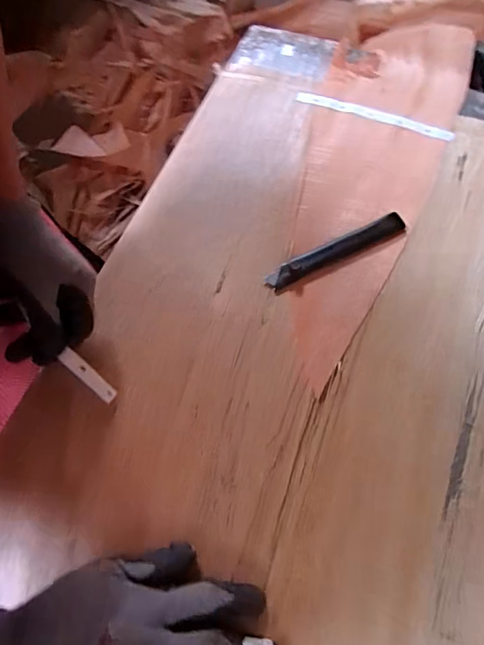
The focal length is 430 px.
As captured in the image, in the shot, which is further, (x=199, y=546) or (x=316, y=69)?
(x=316, y=69)

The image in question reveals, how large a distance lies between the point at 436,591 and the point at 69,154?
141.5cm

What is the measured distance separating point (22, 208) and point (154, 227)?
14.0 cm

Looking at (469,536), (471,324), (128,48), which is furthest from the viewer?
(128,48)

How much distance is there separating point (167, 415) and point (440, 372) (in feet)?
0.81

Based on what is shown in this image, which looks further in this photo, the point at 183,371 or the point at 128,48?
the point at 128,48

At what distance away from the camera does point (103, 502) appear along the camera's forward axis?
1.188 feet

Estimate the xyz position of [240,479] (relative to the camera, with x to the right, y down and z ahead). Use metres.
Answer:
(-0.002, 0.133, 0.362)

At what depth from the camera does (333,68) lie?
0.52 meters

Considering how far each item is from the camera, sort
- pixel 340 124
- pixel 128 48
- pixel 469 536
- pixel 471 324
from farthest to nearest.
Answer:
pixel 128 48 → pixel 340 124 → pixel 471 324 → pixel 469 536

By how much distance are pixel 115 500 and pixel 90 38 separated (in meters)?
1.74

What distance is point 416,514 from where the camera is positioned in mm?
351

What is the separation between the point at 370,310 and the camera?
1.343 feet

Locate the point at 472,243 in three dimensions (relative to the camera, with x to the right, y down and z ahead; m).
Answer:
(0.232, -0.080, 0.434)

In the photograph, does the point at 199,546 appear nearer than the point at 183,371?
Yes

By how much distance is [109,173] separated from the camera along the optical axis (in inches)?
51.68

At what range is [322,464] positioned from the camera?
36.5cm

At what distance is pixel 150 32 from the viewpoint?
1448 millimetres

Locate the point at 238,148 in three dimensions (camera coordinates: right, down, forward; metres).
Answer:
(-0.004, -0.199, 0.489)

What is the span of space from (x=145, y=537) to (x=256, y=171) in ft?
1.24

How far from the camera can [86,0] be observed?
1651 mm

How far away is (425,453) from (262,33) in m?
0.53

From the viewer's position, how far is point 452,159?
1.536 feet
